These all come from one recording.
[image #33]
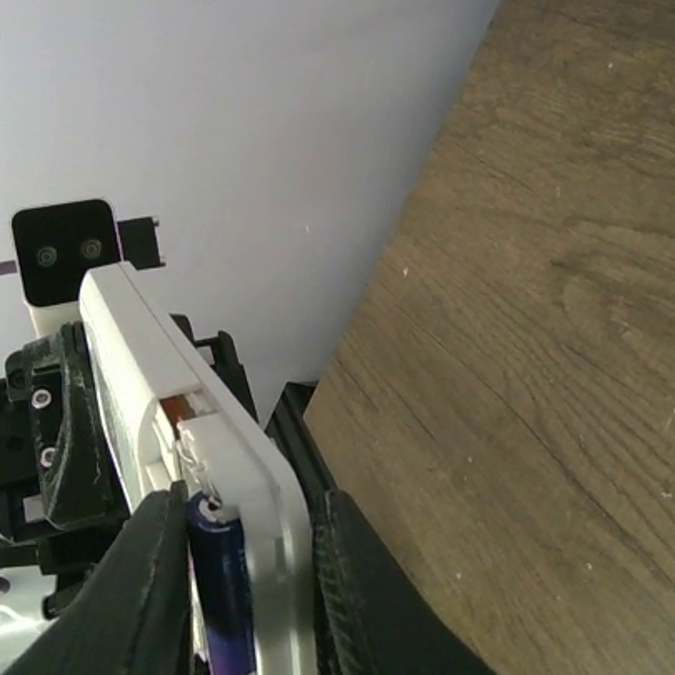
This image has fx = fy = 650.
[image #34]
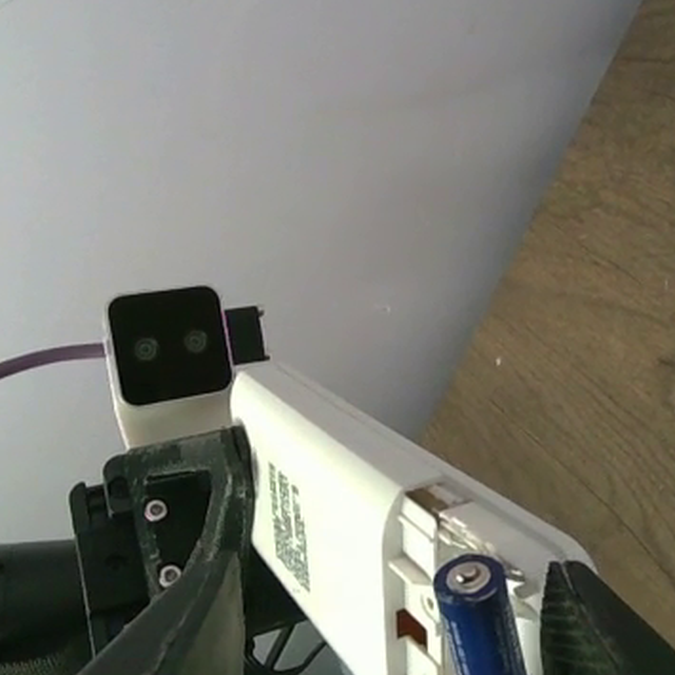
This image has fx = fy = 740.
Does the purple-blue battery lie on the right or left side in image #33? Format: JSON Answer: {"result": "left"}
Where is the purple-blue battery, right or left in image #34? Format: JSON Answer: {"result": "right"}
